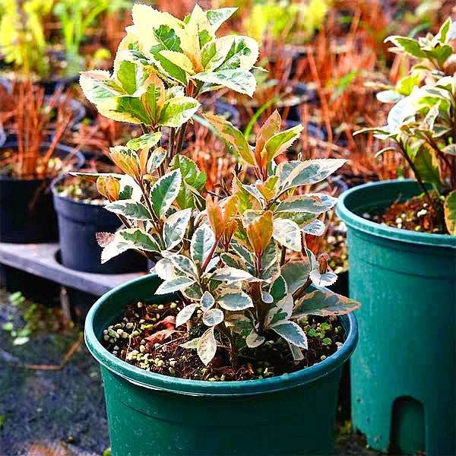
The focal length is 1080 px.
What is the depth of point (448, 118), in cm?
89.8
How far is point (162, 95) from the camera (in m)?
0.712
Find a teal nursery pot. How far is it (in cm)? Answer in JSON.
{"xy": [401, 326], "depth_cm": 87.5}
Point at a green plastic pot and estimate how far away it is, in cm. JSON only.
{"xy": [213, 403], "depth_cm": 65.9}
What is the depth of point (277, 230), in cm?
67.7
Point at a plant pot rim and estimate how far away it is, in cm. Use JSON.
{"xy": [201, 384], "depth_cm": 65.0}
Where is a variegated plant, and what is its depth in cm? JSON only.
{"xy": [178, 202], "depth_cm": 72.9}
